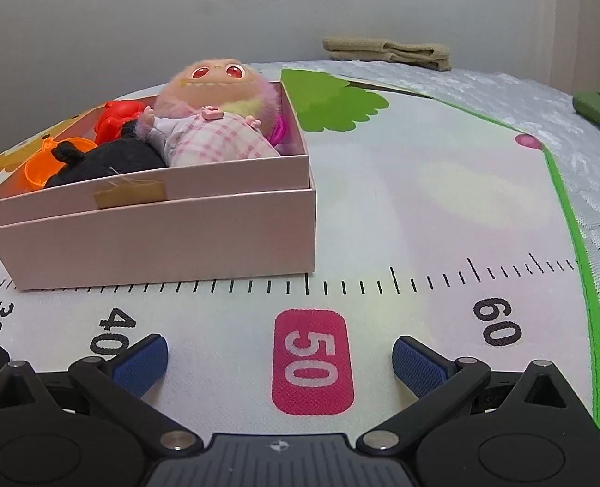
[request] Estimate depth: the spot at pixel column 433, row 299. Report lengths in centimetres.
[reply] 17
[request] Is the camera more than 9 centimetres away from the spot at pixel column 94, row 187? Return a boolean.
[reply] true
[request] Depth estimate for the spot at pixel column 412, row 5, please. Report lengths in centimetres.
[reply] 101
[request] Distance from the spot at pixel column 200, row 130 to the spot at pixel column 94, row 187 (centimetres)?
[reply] 7
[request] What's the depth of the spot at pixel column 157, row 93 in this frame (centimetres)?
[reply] 45
